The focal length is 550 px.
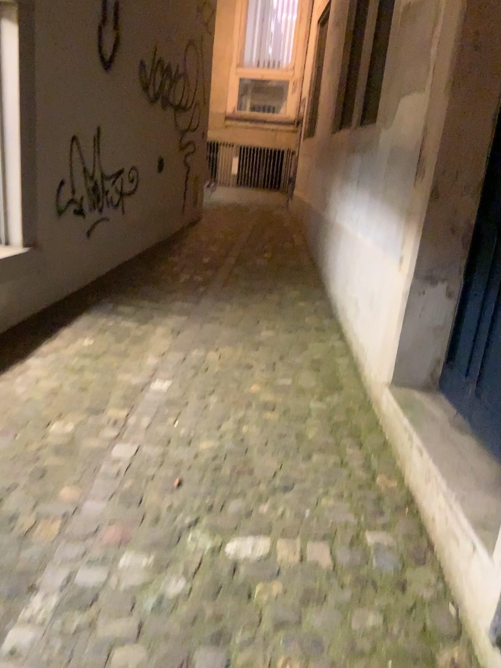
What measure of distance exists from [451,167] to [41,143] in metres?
2.09

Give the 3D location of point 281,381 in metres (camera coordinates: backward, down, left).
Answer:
(-2.73, 0.27, -0.16)

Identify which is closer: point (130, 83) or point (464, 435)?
point (464, 435)

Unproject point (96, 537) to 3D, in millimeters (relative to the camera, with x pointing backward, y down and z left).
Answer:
(-1660, 634, 460)

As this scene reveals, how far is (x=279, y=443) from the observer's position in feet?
7.27

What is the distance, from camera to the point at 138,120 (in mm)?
4207

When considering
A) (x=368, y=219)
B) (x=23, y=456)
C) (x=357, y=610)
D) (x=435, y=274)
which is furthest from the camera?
(x=368, y=219)

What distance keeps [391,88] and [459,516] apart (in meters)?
2.04

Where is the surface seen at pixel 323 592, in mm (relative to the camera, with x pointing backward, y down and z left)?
(-1540, 741, -206)

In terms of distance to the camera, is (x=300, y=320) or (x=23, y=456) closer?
(x=23, y=456)

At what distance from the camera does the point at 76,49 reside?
3.10m

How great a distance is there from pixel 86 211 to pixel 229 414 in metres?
1.87

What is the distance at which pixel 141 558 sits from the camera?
1.60 meters

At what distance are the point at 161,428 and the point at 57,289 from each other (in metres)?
1.47

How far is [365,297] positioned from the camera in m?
2.82

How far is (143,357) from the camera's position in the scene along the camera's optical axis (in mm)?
2818

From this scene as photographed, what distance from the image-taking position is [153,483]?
1.92 meters

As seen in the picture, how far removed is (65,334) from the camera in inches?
117

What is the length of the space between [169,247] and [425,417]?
10.7ft

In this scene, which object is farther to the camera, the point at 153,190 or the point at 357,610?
the point at 153,190

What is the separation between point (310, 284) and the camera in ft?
14.1

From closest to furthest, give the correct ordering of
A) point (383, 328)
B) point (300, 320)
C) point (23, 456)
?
point (23, 456)
point (383, 328)
point (300, 320)

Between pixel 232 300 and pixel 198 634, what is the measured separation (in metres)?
2.60
